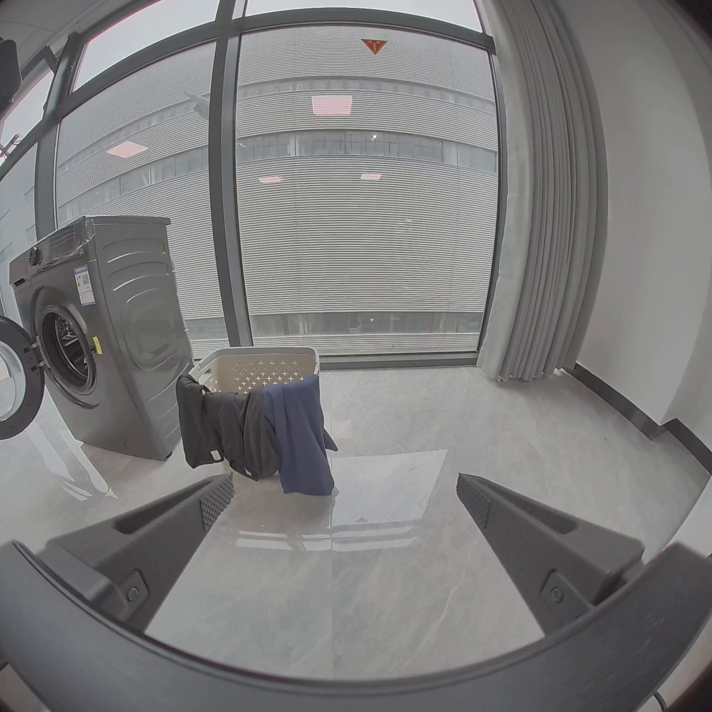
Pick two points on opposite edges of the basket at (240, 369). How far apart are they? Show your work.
Real size ≈ 40.9 cm
Edges: (190, 371), (319, 368)
Apparent size = √((319 - 190)² + (371 - 368)²) = 129 px
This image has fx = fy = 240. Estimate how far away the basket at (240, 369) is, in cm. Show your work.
Depth = focal length × real size / apparent size = 240 × 40.9 / 129 = 76.1 cm
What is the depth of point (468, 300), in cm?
132.5
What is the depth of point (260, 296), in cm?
126.6
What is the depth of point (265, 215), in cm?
108.6
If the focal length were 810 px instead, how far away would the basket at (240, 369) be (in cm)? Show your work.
Depth = focal length × real size / apparent size = 810 × 40.9 / 129 = 256.8 cm
